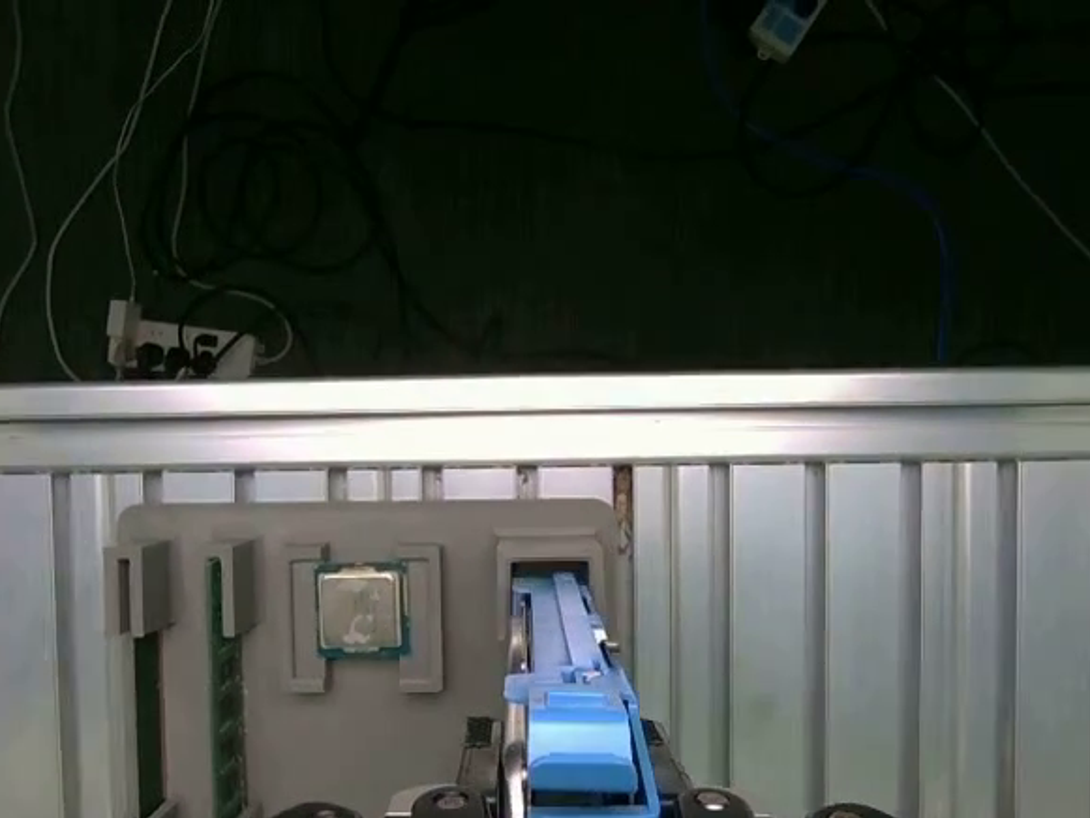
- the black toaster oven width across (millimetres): Not in the image.
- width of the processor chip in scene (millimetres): 35
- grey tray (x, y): (370, 535)
